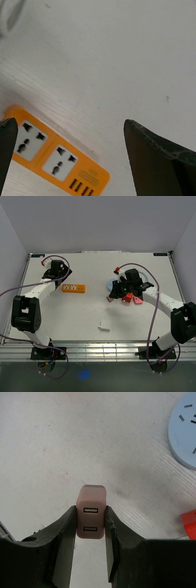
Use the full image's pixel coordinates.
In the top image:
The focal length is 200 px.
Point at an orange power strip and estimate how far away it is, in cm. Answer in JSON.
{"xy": [55, 161], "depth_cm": 22.8}
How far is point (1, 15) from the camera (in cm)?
19.1
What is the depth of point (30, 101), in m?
0.239
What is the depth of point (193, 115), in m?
0.382
